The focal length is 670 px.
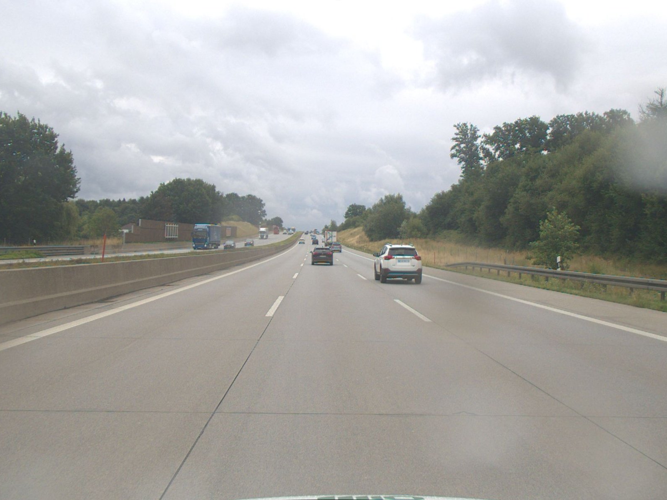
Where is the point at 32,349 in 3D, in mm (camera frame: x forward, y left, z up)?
(9763, 4357, -1369)

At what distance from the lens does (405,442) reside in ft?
17.6

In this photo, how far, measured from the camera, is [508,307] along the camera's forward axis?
1807cm

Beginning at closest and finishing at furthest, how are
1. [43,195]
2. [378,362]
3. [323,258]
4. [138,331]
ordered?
[378,362] → [138,331] → [323,258] → [43,195]

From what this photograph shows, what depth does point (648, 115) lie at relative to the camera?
56279mm

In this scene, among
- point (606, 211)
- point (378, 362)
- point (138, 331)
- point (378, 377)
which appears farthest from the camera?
point (606, 211)

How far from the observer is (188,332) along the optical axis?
11.9m

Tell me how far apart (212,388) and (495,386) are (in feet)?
10.3

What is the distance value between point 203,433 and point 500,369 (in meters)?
4.52

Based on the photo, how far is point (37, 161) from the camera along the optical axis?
6952 cm

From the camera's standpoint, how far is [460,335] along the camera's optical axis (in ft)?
39.2

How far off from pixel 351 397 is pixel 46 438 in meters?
2.94

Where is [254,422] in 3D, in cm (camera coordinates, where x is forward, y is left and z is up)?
(585, 69, -143)

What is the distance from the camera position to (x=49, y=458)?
4880 millimetres

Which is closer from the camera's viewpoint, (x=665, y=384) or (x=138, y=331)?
(x=665, y=384)

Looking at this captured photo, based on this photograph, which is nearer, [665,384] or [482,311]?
[665,384]

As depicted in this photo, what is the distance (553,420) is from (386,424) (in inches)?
60.2

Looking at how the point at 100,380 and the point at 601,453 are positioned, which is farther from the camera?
the point at 100,380

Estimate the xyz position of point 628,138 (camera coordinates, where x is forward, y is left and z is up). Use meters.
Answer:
(56.81, -24.97, 8.99)

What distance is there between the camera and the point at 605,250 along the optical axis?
64.8m

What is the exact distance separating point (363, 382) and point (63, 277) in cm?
1079

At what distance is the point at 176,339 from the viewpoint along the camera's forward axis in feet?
35.6

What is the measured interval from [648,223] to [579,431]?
186 ft
